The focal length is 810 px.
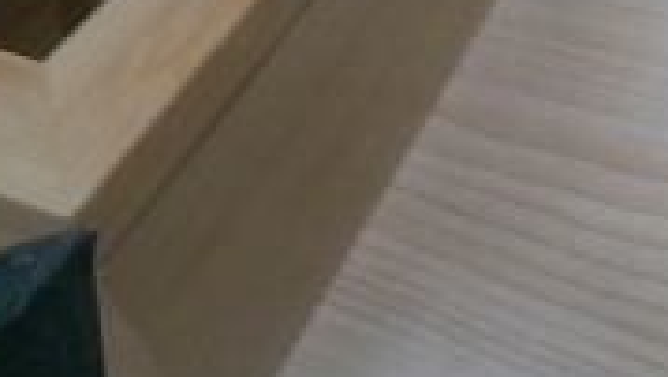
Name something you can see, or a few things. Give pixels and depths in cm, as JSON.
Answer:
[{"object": "box", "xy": [300, 87], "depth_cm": 15.6}]

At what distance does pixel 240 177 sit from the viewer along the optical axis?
0.14 metres

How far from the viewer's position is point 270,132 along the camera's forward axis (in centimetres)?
15.0

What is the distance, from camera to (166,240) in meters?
0.13

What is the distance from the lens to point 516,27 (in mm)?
252

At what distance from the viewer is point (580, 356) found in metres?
0.18

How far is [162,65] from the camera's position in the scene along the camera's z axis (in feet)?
0.41

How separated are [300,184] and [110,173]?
6.0cm

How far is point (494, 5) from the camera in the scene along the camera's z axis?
0.26 m

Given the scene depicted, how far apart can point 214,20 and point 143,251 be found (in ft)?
0.13

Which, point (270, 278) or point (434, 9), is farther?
point (434, 9)

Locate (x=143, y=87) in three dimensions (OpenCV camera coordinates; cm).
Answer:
(-2.8, -1.5, 12.3)

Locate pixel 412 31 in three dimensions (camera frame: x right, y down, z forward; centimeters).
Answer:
(2.0, -3.9, 20.1)

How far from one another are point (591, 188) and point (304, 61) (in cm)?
9.4

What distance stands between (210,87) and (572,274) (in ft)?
0.35

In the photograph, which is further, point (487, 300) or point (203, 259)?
point (487, 300)

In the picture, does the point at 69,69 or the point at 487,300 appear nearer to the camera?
the point at 69,69

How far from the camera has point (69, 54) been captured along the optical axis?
13.0 centimetres
